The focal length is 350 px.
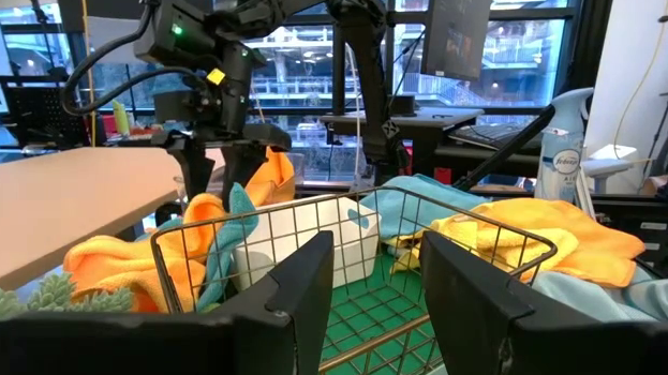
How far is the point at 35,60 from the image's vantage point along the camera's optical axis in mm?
2902

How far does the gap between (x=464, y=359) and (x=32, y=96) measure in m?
2.74

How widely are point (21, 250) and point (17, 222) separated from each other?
0.15 m

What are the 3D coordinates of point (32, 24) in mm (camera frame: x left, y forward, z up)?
(2439, 2837, 1325)

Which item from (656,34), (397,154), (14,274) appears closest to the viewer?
(14,274)

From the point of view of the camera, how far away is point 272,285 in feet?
0.23

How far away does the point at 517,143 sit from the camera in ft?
2.32

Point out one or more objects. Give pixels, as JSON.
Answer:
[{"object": "green wire basket", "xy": [346, 226]}]

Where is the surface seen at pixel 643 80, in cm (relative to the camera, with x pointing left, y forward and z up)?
(-259.2, 284.4, 89.3)

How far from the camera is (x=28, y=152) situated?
212.3 cm

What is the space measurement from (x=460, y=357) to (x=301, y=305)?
0.04 metres

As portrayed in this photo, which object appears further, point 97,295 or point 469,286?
point 97,295

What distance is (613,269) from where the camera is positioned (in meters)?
0.38

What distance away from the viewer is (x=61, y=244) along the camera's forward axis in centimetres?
52.4

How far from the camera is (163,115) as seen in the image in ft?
1.30

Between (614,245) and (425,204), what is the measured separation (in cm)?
25.5

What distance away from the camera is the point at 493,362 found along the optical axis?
6.5 cm

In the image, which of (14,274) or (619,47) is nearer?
(14,274)
